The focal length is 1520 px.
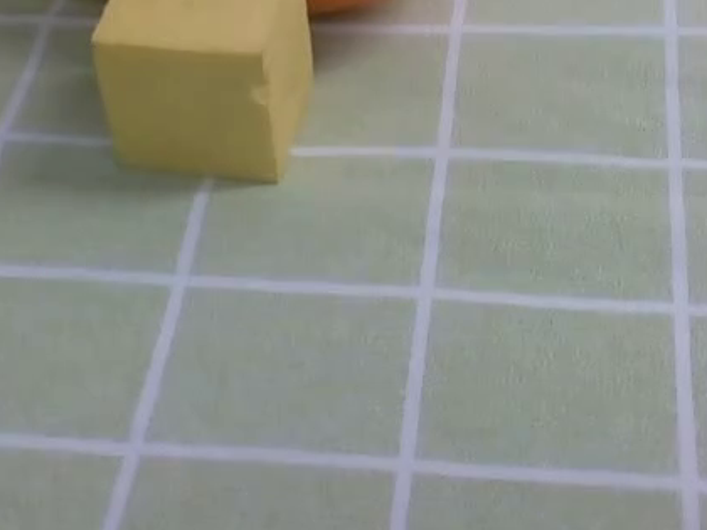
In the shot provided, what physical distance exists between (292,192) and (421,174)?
0.087ft

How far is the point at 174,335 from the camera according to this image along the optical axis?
0.934ft

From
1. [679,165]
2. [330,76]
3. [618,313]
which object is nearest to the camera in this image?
[618,313]

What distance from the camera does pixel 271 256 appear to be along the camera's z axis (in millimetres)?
296

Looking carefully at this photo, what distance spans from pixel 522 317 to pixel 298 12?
8.0 cm

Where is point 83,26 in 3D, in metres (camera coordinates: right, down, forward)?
(-0.062, -0.055, 0.351)

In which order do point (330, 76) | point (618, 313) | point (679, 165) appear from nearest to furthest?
1. point (618, 313)
2. point (679, 165)
3. point (330, 76)

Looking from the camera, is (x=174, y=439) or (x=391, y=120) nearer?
(x=174, y=439)

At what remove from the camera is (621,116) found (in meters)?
0.315

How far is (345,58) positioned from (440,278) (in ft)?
0.228

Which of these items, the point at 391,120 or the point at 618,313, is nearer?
the point at 618,313

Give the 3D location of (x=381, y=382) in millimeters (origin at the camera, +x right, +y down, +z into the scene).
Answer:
(5, 21, 273)

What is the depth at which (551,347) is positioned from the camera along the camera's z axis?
0.276 meters

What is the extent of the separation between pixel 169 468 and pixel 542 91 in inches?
4.60

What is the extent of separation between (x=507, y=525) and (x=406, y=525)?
16 mm

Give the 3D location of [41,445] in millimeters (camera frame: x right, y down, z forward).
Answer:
(-55, 31, 271)

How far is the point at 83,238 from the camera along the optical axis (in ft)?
0.997

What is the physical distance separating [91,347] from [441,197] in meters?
0.074

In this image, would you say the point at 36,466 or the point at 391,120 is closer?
the point at 36,466

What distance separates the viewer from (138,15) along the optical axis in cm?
29.8

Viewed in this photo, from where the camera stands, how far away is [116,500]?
0.856 ft

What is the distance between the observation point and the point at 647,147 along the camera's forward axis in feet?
1.012

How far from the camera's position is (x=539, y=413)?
0.872 ft
